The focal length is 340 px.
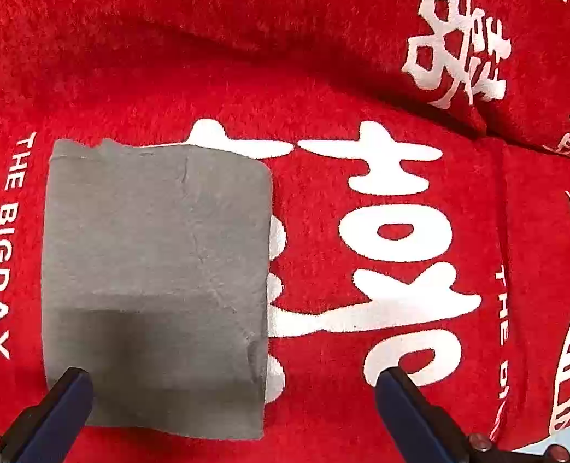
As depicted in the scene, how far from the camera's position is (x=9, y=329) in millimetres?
268

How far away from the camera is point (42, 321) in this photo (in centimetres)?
24.1

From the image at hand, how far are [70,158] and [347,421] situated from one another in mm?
390

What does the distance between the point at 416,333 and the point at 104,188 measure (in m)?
0.34

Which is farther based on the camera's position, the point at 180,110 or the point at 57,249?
the point at 180,110

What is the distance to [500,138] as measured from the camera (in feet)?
1.43

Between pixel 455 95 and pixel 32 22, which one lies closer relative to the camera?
pixel 32 22

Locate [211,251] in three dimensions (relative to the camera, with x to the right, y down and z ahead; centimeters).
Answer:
(-6.1, 1.6, 27.2)

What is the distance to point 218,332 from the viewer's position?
253mm

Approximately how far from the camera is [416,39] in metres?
0.30

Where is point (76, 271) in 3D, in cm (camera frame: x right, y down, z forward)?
(-17.9, 3.1, 25.0)

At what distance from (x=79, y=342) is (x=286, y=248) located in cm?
21.2

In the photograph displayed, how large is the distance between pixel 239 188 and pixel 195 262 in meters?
0.08

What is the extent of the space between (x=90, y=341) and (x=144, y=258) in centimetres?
8.6

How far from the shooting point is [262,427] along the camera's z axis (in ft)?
0.79

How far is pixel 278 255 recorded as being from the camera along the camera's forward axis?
32.4 cm

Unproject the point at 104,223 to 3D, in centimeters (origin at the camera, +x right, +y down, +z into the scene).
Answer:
(-16.0, -1.1, 27.0)

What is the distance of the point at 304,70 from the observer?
372 millimetres

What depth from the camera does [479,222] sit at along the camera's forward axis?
0.39 m

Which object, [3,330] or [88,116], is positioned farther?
[88,116]

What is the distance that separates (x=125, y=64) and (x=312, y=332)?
0.36 m
